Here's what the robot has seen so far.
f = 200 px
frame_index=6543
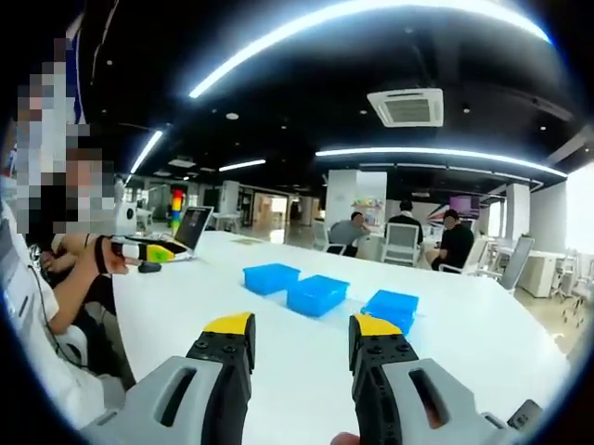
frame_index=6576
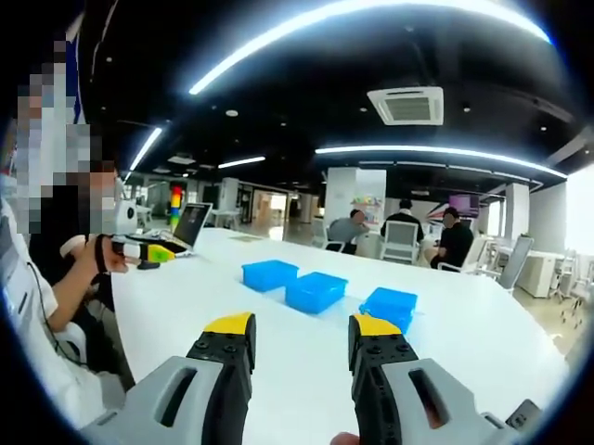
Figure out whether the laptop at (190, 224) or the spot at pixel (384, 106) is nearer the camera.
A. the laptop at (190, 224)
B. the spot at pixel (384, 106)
A
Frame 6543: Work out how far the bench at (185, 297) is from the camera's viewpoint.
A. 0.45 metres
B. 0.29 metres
A
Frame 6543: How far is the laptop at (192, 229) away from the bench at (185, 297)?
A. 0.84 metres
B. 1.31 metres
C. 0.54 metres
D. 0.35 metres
C
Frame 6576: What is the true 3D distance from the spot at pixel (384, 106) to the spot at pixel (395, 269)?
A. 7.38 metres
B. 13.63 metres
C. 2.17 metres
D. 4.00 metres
C
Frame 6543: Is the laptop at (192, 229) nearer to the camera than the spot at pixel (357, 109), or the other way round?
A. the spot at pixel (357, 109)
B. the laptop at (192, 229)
B
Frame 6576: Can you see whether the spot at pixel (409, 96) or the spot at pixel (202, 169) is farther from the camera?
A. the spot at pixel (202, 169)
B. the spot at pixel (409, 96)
A
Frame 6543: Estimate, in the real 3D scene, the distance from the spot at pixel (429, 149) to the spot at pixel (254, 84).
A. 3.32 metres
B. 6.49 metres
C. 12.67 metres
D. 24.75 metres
A
